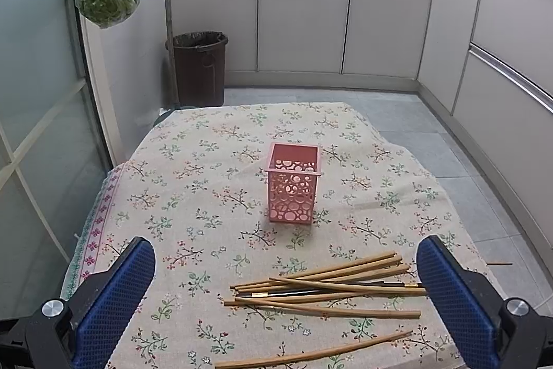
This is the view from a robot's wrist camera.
> How far into the scene is the floral cloth, counting from the camera? Roughly is fine. Write numbers in words.
fifty-six centimetres
> Across, is the pink perforated utensil holder bigger than 16 centimetres?
no
> The pink perforated utensil holder: how long? Roughly is fine. Write numbers in words.
thirteen centimetres
> Say how far the wooden chopstick at x=266, y=362 is from the pink perforated utensil holder at x=286, y=201. Roughly is fine. Write numbers in words.
twenty-four centimetres
> Estimate the camera's range to the dark bin. Roughly is fine. Write numbers in words.
one hundred twenty centimetres
> Identify whichever of the wooden chopstick at x=266, y=362 and the pink perforated utensil holder lies farther from the camera.
the pink perforated utensil holder
